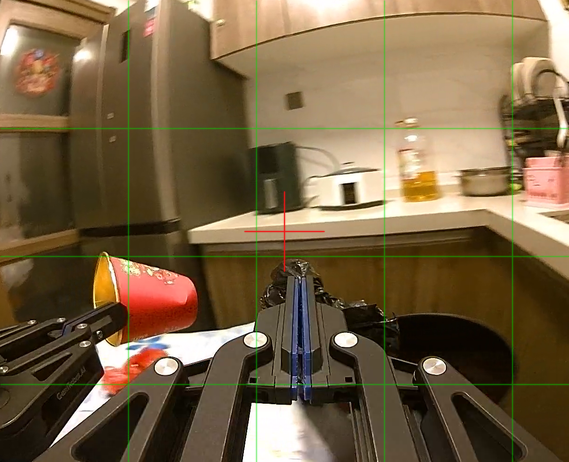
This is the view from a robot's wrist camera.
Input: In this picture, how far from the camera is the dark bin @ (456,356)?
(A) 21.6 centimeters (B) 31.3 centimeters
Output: (B) 31.3 centimeters
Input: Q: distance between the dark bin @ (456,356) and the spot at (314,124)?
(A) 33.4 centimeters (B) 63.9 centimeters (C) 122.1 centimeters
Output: (C) 122.1 centimeters
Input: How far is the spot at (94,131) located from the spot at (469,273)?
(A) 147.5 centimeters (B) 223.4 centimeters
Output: (A) 147.5 centimeters
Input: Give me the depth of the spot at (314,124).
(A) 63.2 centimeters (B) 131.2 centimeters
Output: (B) 131.2 centimeters
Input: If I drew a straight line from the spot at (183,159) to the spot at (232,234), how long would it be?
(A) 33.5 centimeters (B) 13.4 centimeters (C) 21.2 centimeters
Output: (A) 33.5 centimeters
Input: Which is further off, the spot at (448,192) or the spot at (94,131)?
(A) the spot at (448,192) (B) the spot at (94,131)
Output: (A) the spot at (448,192)
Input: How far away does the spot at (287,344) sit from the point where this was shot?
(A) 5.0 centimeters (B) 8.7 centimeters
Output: (B) 8.7 centimeters
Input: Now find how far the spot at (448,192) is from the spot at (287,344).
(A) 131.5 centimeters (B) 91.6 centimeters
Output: (A) 131.5 centimeters
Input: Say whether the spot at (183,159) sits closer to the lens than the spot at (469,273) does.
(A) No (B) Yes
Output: (A) No
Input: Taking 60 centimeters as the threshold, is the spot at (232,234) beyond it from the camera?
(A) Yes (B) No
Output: (A) Yes
